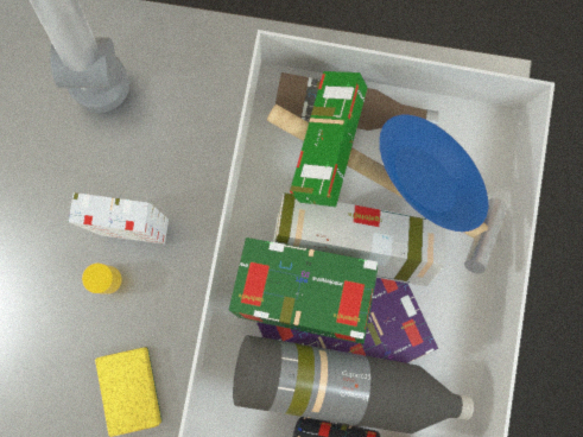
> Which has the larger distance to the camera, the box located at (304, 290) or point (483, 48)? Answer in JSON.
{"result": "point (483, 48)"}
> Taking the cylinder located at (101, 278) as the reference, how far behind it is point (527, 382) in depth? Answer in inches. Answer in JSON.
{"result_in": 37.2}
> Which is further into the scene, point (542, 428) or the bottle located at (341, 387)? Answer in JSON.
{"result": "point (542, 428)"}
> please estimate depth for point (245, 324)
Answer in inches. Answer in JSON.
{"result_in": 40.4}
